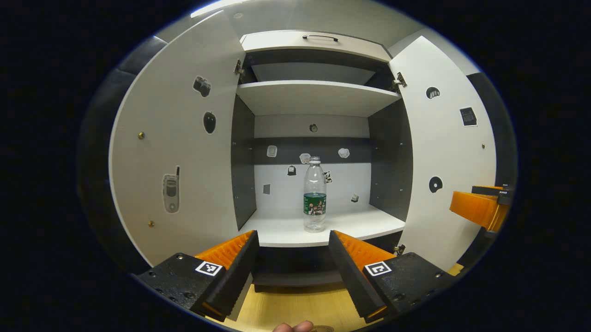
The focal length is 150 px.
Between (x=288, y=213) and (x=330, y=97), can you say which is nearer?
(x=330, y=97)

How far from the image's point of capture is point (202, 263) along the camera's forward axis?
0.06 metres

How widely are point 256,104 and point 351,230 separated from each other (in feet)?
1.76

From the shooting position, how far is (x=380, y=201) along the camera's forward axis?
1.605ft

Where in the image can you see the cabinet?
[314, 44]

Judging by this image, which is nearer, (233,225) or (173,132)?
(173,132)

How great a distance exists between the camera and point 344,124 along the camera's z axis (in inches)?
22.59

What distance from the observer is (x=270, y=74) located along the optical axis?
1.539 feet

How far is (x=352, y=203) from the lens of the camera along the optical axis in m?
0.58

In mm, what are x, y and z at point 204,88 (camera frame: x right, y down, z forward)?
(-146, -147, 172)

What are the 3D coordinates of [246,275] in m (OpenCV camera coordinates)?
(-0.042, 0.104, 0.090)

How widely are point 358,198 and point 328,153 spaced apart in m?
0.25

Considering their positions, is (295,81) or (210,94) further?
(295,81)

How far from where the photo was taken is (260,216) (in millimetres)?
498

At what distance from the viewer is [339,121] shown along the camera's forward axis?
574mm

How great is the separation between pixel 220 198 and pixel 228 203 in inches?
1.53

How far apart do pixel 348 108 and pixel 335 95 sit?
0.423 feet

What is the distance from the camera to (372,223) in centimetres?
37.8
